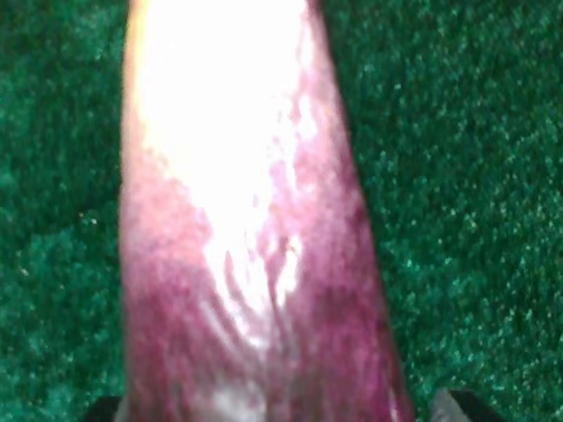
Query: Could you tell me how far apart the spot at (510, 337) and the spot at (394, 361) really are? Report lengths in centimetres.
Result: 4.1 centimeters.
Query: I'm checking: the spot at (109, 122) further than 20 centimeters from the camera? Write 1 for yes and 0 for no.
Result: 0
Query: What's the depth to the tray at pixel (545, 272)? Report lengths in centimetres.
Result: Not in frame.
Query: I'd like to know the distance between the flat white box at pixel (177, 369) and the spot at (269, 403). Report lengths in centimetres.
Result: Not in the image.
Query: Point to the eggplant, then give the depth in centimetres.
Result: (256, 326), 9.0 centimeters
